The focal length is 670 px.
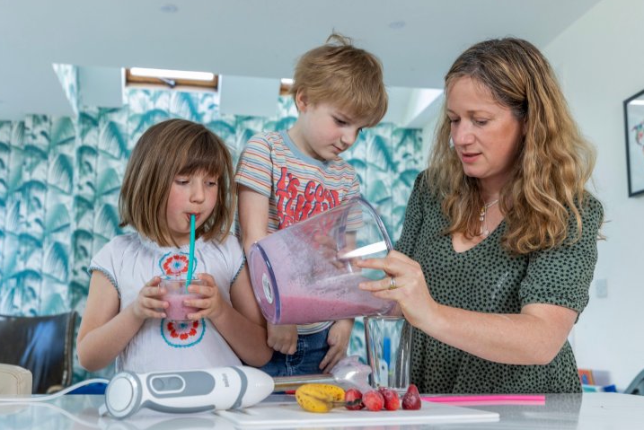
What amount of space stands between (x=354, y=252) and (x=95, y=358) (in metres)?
0.61

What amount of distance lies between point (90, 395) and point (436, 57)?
452 centimetres

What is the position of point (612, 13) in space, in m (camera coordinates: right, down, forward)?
(1.75, -1.21, 4.05)

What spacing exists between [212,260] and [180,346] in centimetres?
21

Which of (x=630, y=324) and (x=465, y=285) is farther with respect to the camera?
(x=630, y=324)

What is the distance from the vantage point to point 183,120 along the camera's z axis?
4.94 feet

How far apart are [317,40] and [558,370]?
159 inches

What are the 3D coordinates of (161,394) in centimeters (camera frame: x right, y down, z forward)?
(-20, 22, 82)

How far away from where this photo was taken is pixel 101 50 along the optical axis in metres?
5.17

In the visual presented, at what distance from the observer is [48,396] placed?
3.63 feet

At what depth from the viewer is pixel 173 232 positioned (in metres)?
1.45

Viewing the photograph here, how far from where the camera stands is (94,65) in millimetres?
5432

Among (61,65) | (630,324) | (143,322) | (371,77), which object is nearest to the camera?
(143,322)

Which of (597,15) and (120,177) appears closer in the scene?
(597,15)

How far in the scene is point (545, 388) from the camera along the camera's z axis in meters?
1.31

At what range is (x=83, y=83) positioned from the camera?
6662 mm

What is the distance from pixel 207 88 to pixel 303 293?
639 cm

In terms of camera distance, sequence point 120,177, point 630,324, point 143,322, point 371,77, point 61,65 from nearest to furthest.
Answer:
point 143,322 < point 371,77 < point 630,324 < point 61,65 < point 120,177

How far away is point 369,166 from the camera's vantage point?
7.29 metres

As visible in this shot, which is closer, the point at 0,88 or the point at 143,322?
the point at 143,322

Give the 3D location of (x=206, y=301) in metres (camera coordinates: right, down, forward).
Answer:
(-0.20, 0.15, 1.15)

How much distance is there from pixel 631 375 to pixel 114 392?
3.51m

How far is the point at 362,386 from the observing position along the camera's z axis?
1.04 meters
